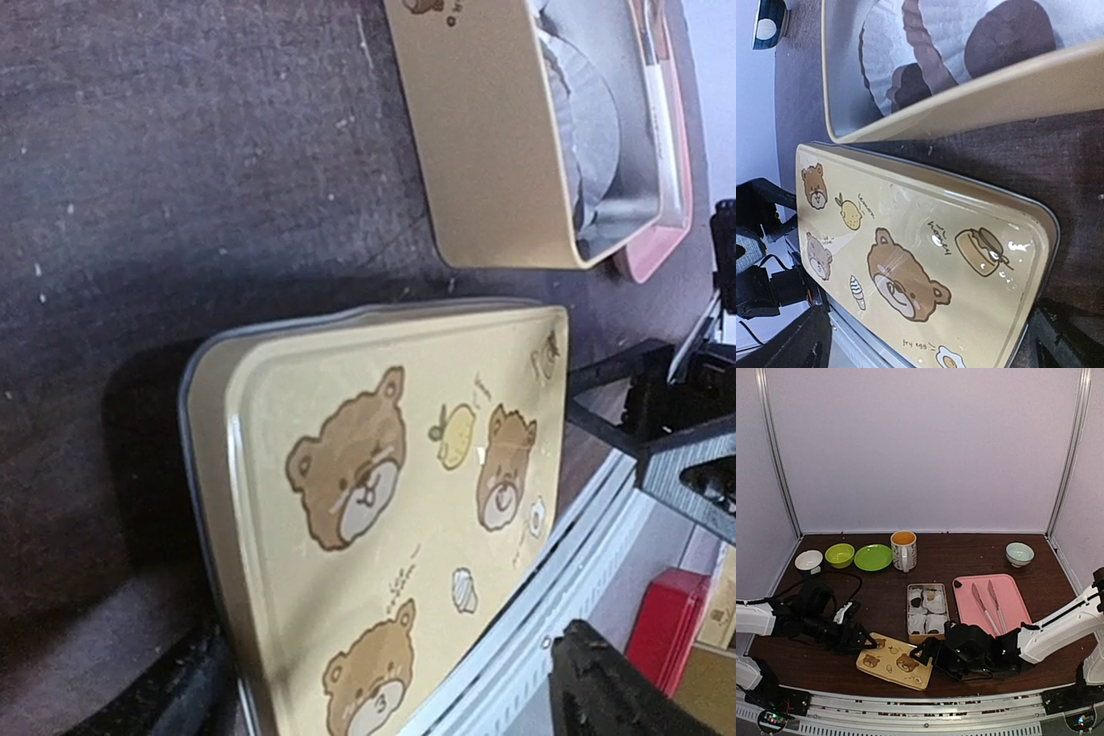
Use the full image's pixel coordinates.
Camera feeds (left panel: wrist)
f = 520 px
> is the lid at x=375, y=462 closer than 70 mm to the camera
No.
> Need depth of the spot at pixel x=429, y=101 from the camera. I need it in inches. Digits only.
5.8
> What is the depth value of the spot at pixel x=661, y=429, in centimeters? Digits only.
24.5
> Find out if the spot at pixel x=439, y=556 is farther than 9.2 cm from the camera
Yes.
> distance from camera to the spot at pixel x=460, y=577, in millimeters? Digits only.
149
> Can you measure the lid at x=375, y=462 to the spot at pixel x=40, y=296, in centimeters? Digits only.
7.9
